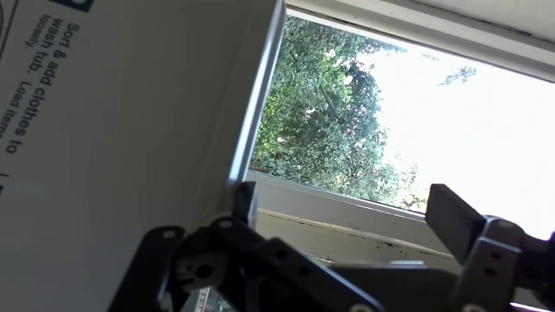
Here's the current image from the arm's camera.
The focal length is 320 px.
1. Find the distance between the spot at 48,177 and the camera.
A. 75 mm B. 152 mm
B
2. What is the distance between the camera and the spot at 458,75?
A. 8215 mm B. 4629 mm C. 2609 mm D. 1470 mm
C
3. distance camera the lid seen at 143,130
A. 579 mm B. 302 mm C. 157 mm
C
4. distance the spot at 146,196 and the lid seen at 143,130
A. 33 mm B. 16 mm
A
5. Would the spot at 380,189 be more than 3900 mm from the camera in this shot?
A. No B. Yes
A
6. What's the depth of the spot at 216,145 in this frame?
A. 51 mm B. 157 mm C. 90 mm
B
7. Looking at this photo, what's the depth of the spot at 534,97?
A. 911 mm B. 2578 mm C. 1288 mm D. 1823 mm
B
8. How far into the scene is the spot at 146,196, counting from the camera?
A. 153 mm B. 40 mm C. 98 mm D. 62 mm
A
